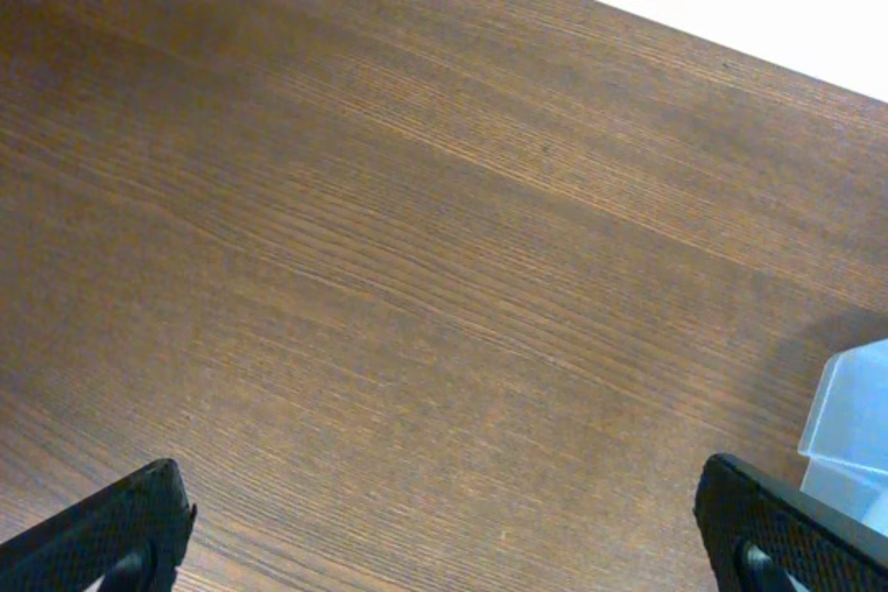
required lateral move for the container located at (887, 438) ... right
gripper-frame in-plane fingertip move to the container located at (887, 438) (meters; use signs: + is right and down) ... [0.25, 0.14]
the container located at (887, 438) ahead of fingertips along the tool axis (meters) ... 0.17
